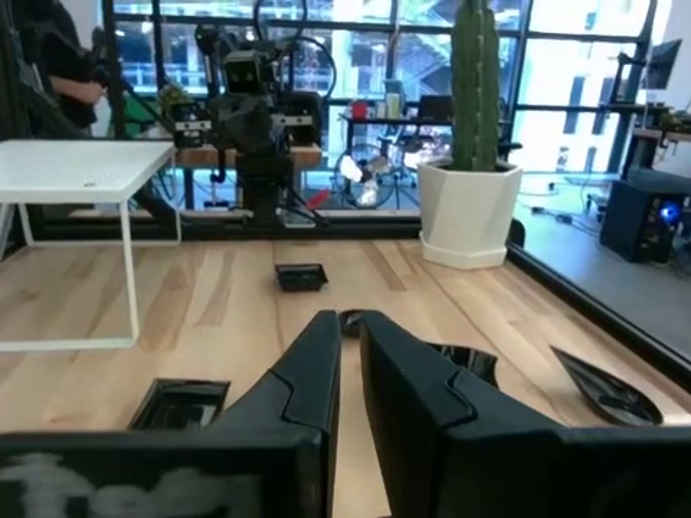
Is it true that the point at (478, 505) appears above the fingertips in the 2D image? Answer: No.
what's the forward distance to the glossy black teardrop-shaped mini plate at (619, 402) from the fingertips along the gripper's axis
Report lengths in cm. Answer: That'd be 21.1 centimetres.
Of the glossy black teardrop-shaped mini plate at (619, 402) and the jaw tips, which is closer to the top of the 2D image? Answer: The jaw tips are closer to the top edge than the glossy black teardrop-shaped mini plate at (619, 402).
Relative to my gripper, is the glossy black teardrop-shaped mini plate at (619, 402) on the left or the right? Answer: Easy: right.
